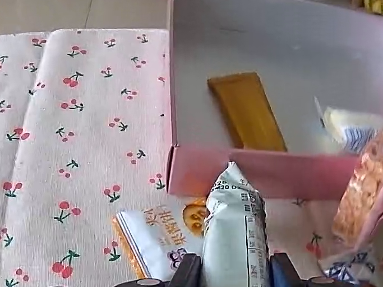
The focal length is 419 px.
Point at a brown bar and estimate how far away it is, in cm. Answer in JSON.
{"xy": [247, 111], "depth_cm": 29.9}
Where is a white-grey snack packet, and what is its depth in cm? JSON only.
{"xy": [235, 245], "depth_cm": 13.7}
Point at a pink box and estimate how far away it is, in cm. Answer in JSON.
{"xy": [322, 172], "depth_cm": 25.2}
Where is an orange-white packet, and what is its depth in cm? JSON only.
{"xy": [154, 234], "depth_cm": 21.9}
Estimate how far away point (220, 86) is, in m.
0.314
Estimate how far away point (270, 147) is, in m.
0.279
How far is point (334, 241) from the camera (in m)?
0.260
